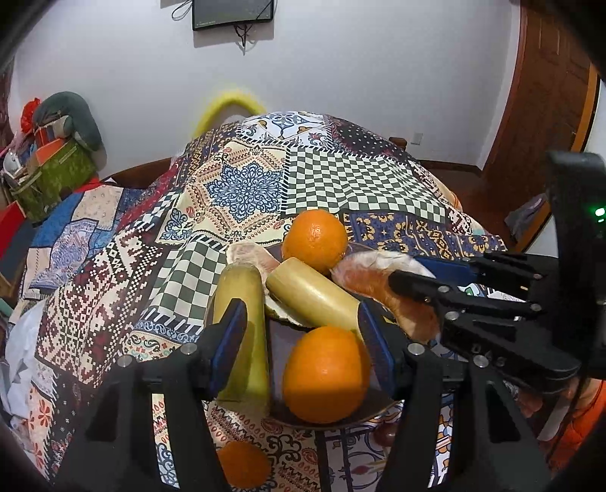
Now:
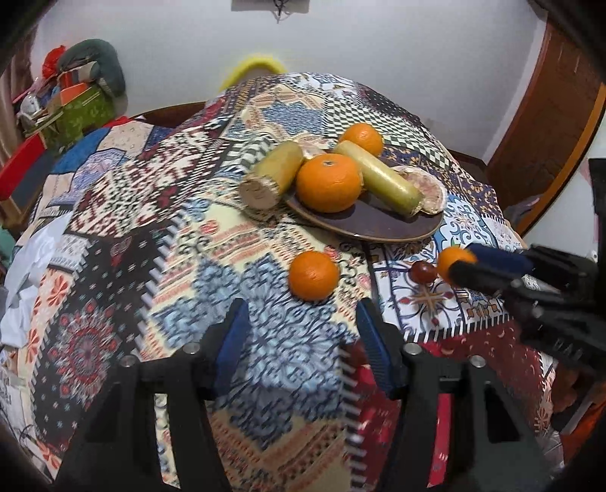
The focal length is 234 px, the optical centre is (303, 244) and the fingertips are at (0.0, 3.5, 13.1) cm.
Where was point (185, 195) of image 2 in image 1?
[115, 347]
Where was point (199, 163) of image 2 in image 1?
[127, 294]
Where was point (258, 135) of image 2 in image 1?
[192, 237]
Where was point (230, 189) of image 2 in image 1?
[150, 352]
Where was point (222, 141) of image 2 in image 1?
[155, 249]
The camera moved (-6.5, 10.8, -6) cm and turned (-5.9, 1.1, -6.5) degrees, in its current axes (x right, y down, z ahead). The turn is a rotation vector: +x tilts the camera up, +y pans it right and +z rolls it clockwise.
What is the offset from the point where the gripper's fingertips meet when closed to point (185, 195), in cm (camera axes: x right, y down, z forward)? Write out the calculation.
Same point in image 1: (115, 347)
Lens distortion: too large to triangulate
Depth ≈ 20.5 cm
Right of the camera ≈ -11.6 cm
Down from the camera ≈ -4.8 cm
From the fingertips = (right, down, depth) - fingertips = (-11.6, -4.8, 20.5) - (0.0, 3.5, 13.1) = (-11.6, -8.3, 7.4) cm
Would closing now pinch that exact spot? no
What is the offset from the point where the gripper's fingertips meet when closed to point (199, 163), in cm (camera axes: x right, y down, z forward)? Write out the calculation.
Same point in image 1: (127, 294)
Lens distortion: too large to triangulate
Depth ≈ 24.5 cm
Right of the camera ≈ -12.3 cm
Down from the camera ≈ -9.6 cm
From the fingertips = (right, down, depth) - fingertips = (-12.3, -9.6, 24.5) - (0.0, 3.5, 13.1) = (-12.3, -13.1, 11.4) cm
Would closing now pinch that exact spot? no
